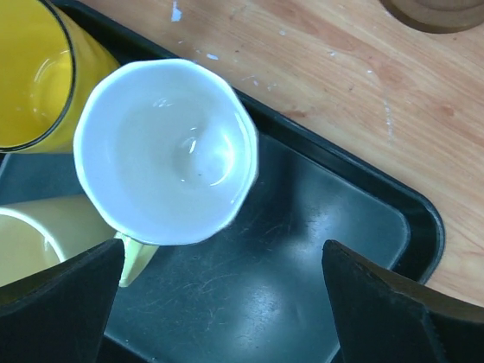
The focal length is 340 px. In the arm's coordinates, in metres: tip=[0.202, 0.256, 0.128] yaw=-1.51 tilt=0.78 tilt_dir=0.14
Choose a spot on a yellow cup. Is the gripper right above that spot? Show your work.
Yellow cup: pixel (34, 66)
Where the gripper would land: (239, 217)
Error right in the picture ≈ -0.148 m
Error up in the picture ≈ 0.110 m
Picture right, in the arm's axes = (cos(yaw), sin(yaw)) = (cos(-1.51), sin(-1.51)) = (0.061, -0.998)
Picture up, in the arm's axes = (-sin(yaw), cos(yaw)) = (0.998, 0.061)
Move = error right * picture right + error up * picture up = -0.148 * (0.061, -0.998) + 0.110 * (0.998, 0.061) = (0.101, 0.154) m
Target = tip + move = (0.202, 0.256) + (0.101, 0.154) = (0.303, 0.410) m
Length of the move = sqrt(0.101^2 + 0.154^2) = 0.184 m
Lined up (within 0.02 m)? 0.184 >= 0.02, so no
